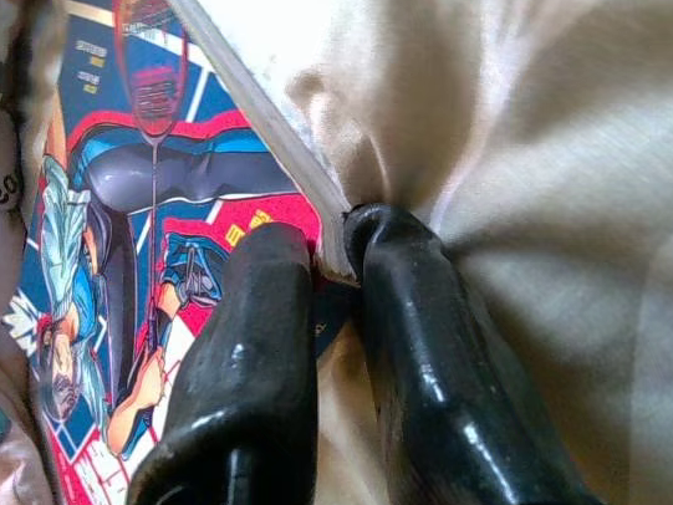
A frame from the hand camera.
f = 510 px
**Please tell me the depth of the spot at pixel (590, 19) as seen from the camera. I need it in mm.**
The camera is 64mm from the spot at pixel (590, 19).

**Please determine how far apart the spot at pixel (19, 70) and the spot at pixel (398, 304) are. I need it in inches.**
Best guess: 13.1in.

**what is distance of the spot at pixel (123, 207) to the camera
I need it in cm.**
Its depth is about 17.2cm.

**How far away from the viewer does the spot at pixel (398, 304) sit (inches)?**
2.7in or so.

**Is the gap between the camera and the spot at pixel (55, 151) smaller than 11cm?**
Nope

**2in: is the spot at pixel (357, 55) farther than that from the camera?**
Yep

